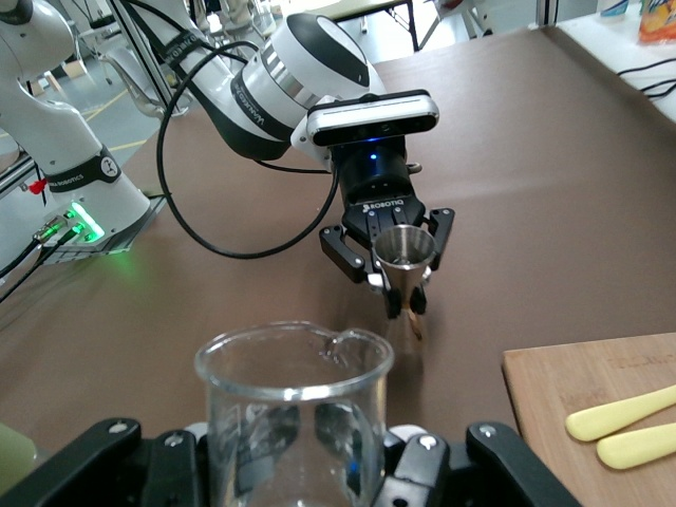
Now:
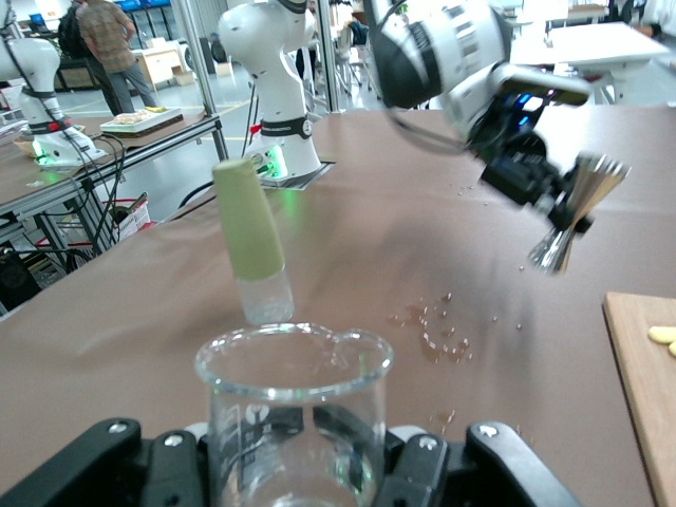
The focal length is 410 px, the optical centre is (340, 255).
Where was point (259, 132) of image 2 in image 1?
[47, 189]
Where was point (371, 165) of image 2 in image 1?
[213, 187]
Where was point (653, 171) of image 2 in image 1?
[528, 123]
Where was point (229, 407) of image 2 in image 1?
moved
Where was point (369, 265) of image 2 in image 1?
hidden
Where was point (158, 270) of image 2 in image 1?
out of view
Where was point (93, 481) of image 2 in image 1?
on the gripper
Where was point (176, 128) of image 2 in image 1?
out of view
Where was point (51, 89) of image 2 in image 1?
out of view
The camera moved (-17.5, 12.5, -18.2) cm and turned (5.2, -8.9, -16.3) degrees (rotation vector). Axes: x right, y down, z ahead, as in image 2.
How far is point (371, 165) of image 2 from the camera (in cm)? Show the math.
Same point in image 1: (213, 187)
Lens distortion: small
Without the rotation = (213, 187) rotated by (-5.2, 8.9, 16.3) degrees = (298, 203)
Shift in x = 298 - 371 = -73 px
Pixels from centre = 298 - 340 = -42 px
Depth = (focal length × move right - pixels from centre × move ahead) / shift = (410 × (-17.5) - (-42) × (-18.2)) / (-73) = (-7175 - 764.4) / (-73) = -7939.4 / (-73) = 108.8 cm
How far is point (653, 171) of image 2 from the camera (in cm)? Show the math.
Same point in image 1: (528, 123)
Lens distortion: small
Without the rotation = (528, 123) rotated by (-5.2, 8.9, 16.3) degrees = (634, 223)
Shift in y = 223 - 171 = 52 px
Pixels from centre = 223 - 255 = -32 px
Depth = (focal length × move down - pixels from centre × move ahead) / shift = (410 × 12.5 - (-32) × (-18.2)) / 52 = (5125 - 582.4) / 52 = 4542.6 / 52 = 87.4 cm
